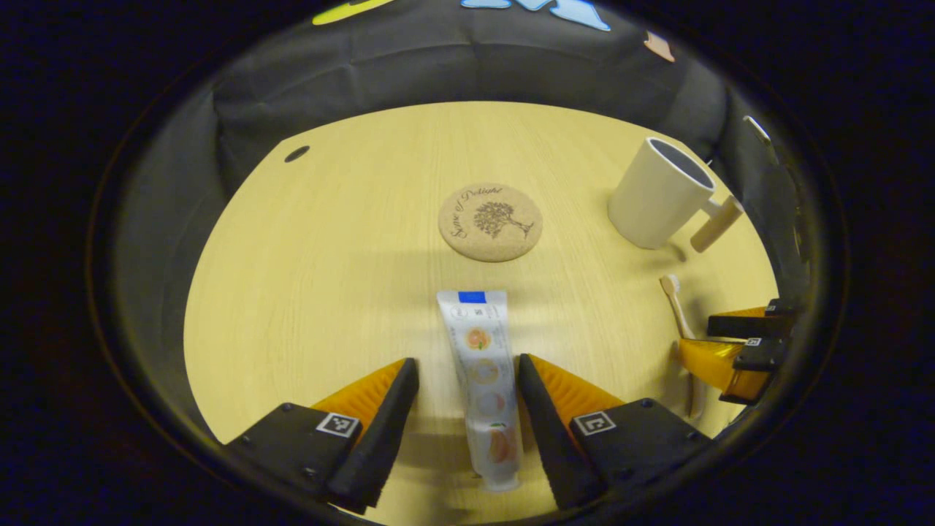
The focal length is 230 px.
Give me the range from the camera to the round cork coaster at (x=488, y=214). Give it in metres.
0.219 metres
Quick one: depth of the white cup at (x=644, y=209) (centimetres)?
16.5 centimetres
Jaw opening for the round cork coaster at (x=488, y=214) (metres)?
0.100 metres
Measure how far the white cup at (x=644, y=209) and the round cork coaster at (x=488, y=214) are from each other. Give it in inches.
6.1 inches
